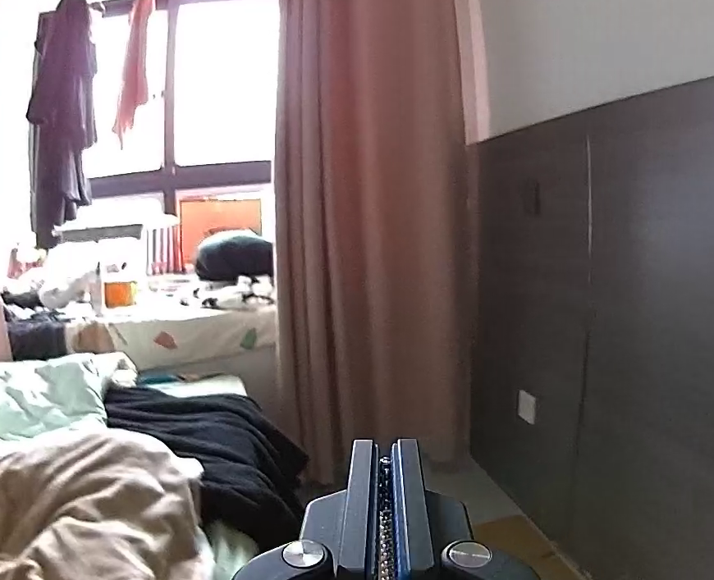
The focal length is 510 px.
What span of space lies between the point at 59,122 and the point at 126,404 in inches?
49.24

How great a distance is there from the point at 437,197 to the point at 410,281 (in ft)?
0.96

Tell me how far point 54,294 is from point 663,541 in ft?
7.57

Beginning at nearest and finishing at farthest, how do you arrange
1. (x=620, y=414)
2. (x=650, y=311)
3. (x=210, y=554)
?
1. (x=210, y=554)
2. (x=650, y=311)
3. (x=620, y=414)

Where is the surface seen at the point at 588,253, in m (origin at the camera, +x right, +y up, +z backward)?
(0.547, 0.092, -1.110)

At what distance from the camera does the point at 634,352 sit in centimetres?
95.7

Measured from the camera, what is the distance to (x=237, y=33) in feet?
8.00

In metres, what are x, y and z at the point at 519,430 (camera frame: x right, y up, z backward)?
(0.504, -0.432, -1.467)

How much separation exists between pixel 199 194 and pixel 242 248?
2.817 ft

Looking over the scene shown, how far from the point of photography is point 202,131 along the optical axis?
2.47 meters

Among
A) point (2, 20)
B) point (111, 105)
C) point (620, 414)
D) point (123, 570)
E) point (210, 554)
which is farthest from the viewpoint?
point (111, 105)

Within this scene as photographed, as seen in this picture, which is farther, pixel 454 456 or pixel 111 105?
pixel 111 105

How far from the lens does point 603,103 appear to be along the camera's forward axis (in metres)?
1.00

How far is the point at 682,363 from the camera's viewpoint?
814mm

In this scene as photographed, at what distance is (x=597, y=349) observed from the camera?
1090 mm

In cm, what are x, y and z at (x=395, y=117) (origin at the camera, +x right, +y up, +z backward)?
(12.2, 56.3, -158.3)

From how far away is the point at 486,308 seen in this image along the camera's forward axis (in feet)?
5.45

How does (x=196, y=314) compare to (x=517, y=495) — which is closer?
(x=517, y=495)

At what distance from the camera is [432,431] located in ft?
5.70

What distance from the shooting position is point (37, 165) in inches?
69.37

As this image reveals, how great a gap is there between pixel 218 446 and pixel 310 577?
1.03 m

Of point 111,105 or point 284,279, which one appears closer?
point 284,279

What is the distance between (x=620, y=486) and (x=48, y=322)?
1.85 metres
